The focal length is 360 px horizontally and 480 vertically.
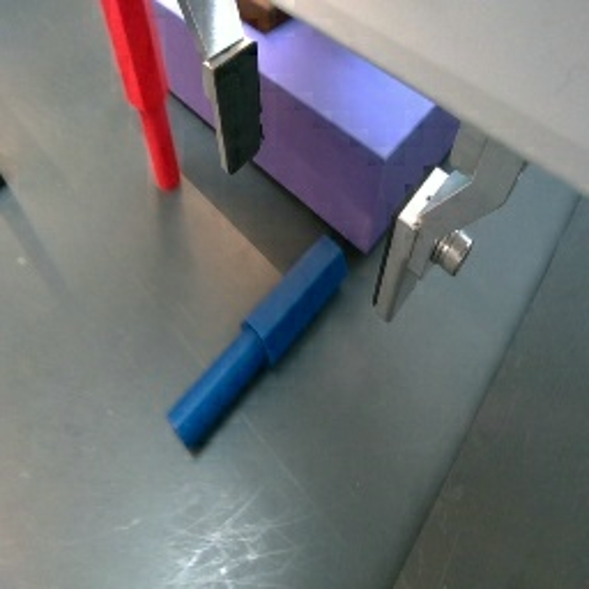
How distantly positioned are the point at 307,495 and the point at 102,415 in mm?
95

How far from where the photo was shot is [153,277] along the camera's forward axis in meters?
0.196

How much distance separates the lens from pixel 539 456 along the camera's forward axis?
0.125m

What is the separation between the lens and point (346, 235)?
7.92 inches

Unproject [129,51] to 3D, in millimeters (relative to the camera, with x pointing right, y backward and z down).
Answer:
(-76, -170, -87)

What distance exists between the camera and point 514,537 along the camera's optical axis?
113mm

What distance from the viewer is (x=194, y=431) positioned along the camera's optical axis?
14.5 cm

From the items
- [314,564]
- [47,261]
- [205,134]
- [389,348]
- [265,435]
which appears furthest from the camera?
[205,134]

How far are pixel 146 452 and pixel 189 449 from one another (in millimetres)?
19

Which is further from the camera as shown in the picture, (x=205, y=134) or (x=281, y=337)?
(x=205, y=134)

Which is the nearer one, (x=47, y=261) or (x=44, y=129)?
(x=47, y=261)

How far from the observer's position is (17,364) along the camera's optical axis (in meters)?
0.171

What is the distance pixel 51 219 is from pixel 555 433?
0.264m

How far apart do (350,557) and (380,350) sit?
72mm

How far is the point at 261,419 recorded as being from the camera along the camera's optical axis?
0.528 ft

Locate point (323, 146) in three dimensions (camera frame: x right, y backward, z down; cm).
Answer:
(1.8, -18.2, -5.6)

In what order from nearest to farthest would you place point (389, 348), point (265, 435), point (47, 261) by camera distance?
point (265, 435)
point (389, 348)
point (47, 261)

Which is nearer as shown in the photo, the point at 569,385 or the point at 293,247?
the point at 569,385

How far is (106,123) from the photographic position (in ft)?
0.847

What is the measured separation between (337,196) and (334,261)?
3.0 centimetres

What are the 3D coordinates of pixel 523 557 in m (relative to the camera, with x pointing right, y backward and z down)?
(0.071, -0.108, 0.060)

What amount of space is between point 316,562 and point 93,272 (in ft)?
0.519

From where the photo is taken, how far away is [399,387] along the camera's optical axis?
169mm
